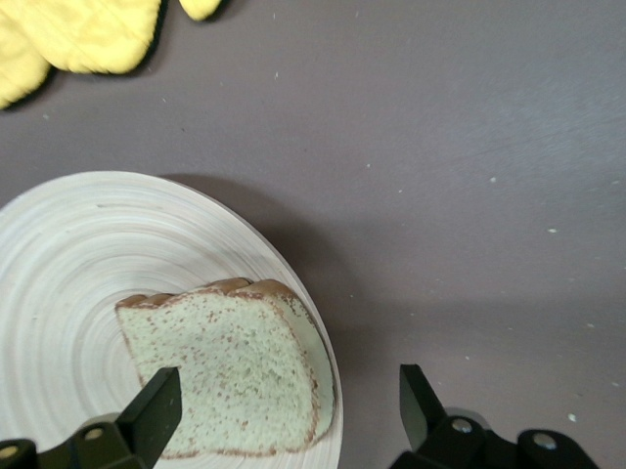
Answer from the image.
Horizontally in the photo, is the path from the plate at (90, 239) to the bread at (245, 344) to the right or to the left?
right
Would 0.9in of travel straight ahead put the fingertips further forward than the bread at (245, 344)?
no
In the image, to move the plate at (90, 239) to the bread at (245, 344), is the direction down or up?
down
